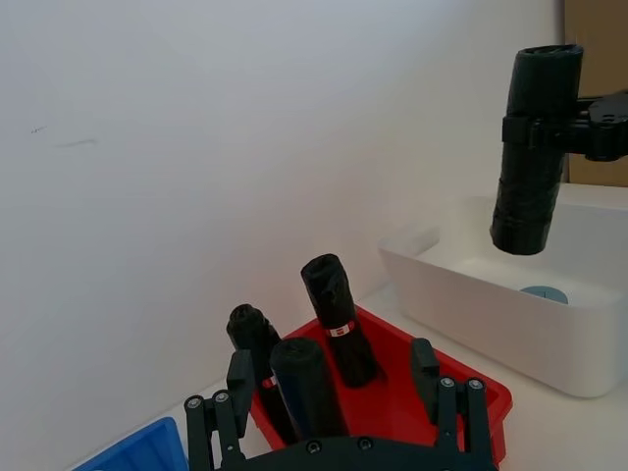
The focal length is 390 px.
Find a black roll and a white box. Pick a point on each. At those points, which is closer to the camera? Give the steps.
Black roll: pixel (303, 389), depth ≈ 27.4 cm
White box: pixel (491, 334), depth ≈ 41.2 cm
Comparison: 27.4 < 41.2
Closer: black roll
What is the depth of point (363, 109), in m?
0.575
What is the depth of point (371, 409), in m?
0.421
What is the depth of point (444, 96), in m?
0.646
